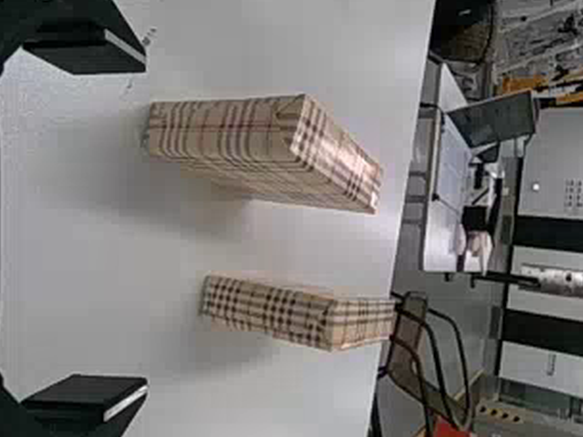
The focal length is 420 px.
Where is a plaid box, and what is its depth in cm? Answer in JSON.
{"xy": [265, 144], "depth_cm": 19.0}
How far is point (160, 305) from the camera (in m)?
0.252
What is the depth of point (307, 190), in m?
0.247
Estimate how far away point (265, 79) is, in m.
0.315
